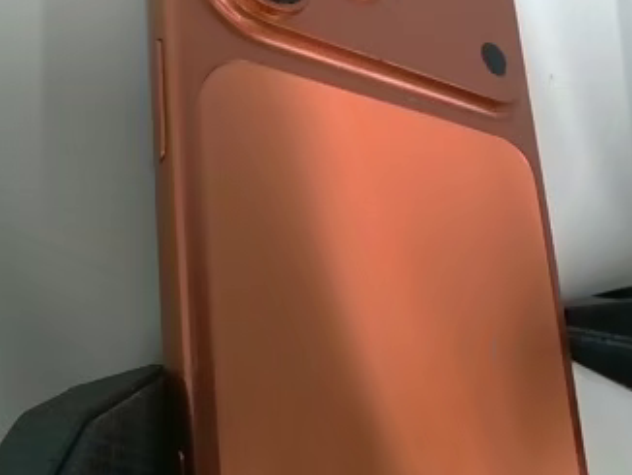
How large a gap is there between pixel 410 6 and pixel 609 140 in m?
0.07

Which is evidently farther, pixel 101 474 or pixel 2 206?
pixel 2 206

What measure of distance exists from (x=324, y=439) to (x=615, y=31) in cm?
14.5

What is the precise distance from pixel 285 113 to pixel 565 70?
96mm

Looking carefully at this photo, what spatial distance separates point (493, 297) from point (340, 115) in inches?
1.48

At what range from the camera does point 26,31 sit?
108mm

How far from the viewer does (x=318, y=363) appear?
0.321ft

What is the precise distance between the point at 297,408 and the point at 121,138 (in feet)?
0.15

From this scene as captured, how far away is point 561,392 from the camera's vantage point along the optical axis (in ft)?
0.41

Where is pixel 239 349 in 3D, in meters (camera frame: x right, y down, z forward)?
(-0.009, 0.014, 0.092)

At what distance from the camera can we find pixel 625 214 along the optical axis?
0.17 m

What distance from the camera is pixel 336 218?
0.350ft

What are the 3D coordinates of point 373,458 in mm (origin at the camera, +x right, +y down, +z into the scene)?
(8, 29, 98)

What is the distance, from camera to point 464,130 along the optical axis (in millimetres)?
129

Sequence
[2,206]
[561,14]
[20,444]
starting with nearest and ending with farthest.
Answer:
[20,444] < [2,206] < [561,14]

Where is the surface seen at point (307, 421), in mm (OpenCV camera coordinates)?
(-1, 23, 94)

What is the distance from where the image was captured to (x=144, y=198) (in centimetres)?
10.8

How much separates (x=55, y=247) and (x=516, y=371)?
7.1cm

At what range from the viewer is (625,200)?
0.578ft

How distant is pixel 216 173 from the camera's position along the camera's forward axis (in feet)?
0.32

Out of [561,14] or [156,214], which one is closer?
[156,214]

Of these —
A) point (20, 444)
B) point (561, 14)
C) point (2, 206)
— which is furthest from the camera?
point (561, 14)
